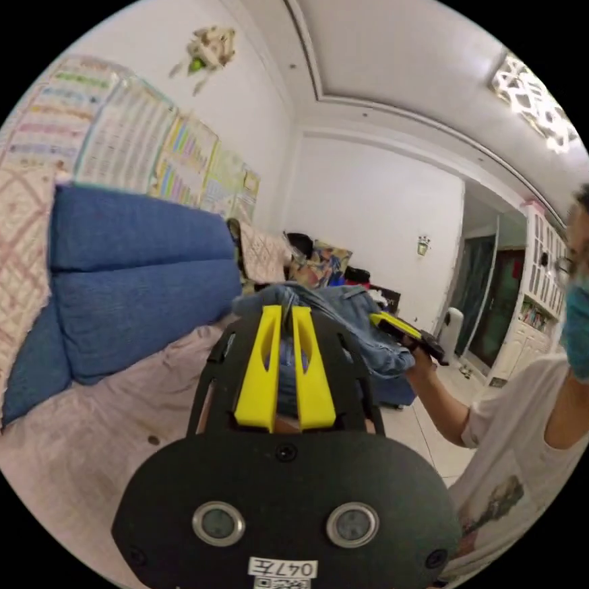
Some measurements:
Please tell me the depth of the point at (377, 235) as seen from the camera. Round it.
227 cm.
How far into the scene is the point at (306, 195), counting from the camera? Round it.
Looks like 239 cm.
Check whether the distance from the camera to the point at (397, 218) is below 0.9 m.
No.
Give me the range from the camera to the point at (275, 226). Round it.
Depth: 239 cm.
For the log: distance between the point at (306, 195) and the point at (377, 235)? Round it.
107 cm or so.
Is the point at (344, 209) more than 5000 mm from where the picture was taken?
No.
